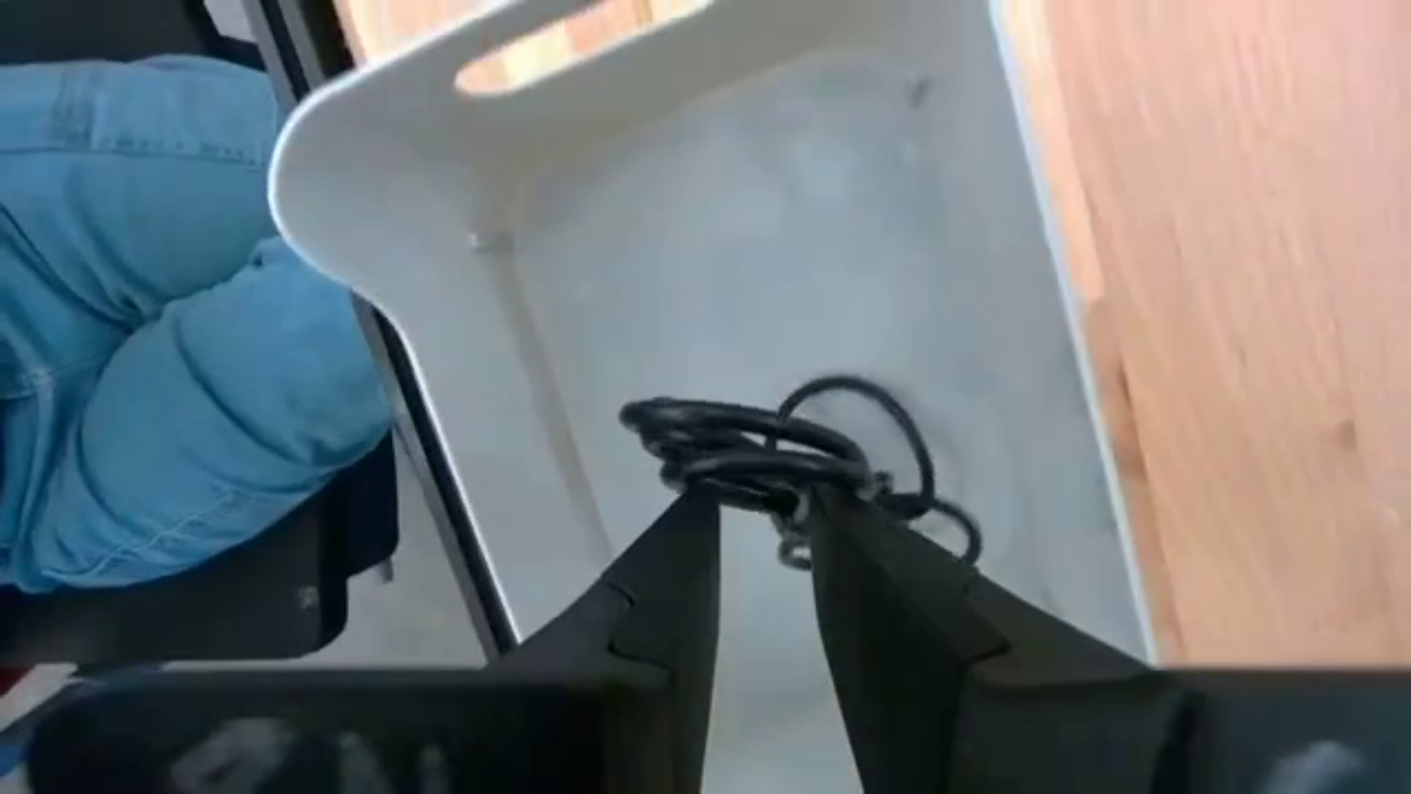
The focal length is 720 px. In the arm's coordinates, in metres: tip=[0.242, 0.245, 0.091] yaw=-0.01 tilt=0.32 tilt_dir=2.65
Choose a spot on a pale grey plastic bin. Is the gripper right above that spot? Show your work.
Pale grey plastic bin: at (713, 221)
Where the gripper would land: (839, 392)
Error right in the image: about -0.036 m
Error up in the image: about 0.048 m
Image right, in the arm's axes = (cos(yaw), sin(yaw)) = (cos(-0.01), sin(-0.01)) = (1.000, -0.010)
Image up, in the arm's axes = (-sin(yaw), cos(yaw)) = (0.010, 1.000)
Move = error right * image right + error up * image up = -0.036 * (1.000, -0.010) + 0.048 * (0.010, 1.000) = (-0.036, 0.048) m
Target = tip + move = (0.242, 0.245) + (-0.036, 0.048) = (0.206, 0.293) m
Length of the move = sqrt((-0.036)^2 + 0.048^2) = 0.060 m
Lined up (within 0.02 m)? 0.060 >= 0.02, so no
